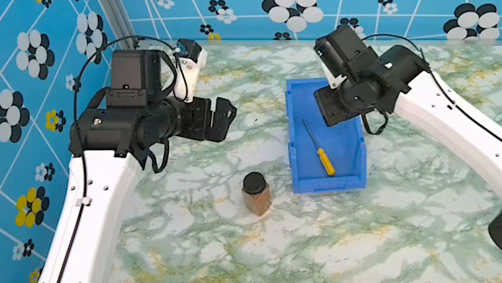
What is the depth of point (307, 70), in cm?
117.1
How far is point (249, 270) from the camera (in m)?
0.849
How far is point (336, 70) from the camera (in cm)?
65.8
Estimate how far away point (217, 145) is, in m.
1.024
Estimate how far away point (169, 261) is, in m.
0.863
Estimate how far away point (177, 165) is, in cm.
99.8
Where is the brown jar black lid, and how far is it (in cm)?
(257, 191), 85.0 cm
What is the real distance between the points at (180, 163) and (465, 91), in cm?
71.6
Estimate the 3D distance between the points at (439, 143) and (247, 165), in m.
0.442
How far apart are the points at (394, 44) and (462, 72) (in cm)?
20.0
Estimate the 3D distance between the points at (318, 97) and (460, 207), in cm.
42.0
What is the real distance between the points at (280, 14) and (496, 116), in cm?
61.1
